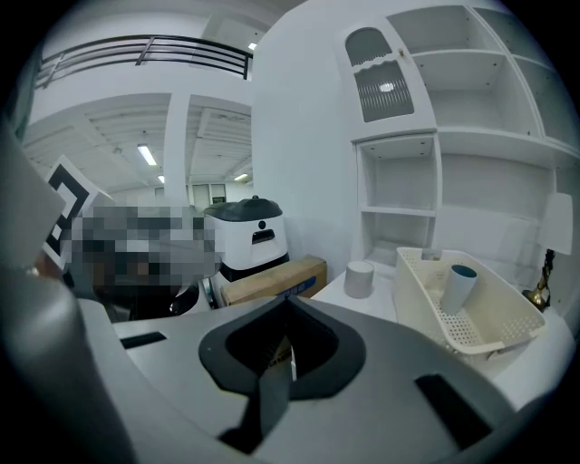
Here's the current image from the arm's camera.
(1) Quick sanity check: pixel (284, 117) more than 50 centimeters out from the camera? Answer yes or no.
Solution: Yes
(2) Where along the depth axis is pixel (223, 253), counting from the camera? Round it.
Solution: 30 inches
